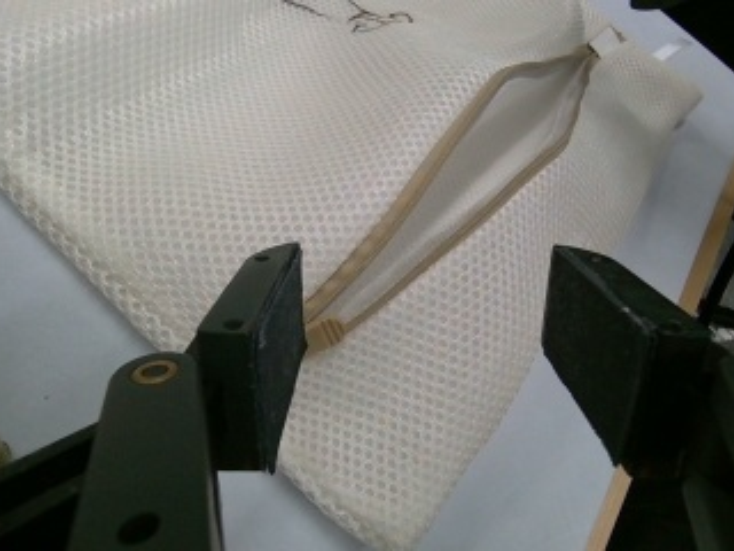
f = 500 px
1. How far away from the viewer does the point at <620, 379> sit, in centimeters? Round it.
Roughly 8 cm.
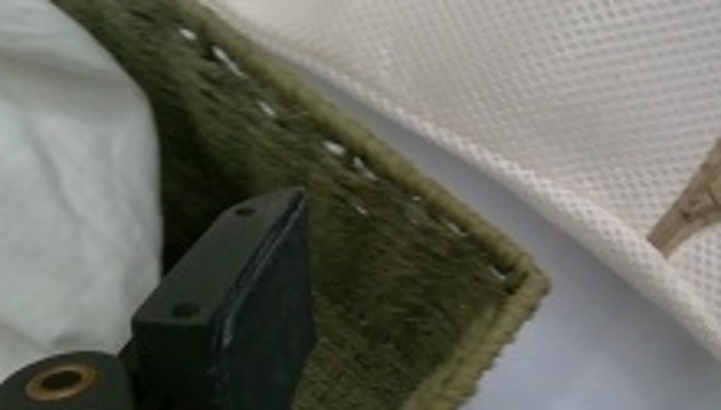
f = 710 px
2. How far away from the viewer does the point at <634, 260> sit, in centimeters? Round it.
Roughly 25 cm.
